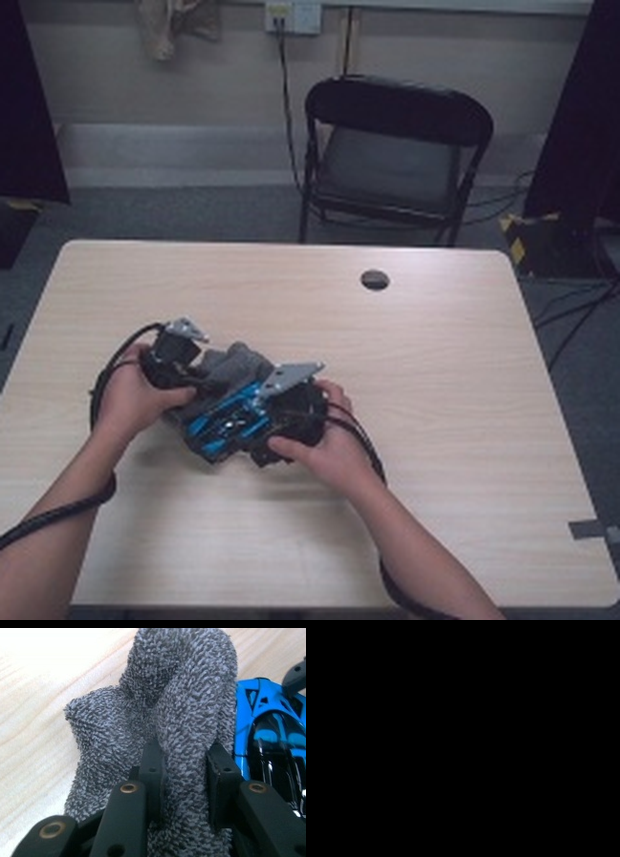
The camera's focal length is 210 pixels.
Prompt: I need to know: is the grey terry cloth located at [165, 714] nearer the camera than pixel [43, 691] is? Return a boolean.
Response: True

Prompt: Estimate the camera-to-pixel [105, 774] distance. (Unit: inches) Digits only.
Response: 3.7

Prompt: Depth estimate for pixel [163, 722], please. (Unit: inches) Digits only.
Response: 3.4

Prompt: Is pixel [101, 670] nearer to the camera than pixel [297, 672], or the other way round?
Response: pixel [297, 672]

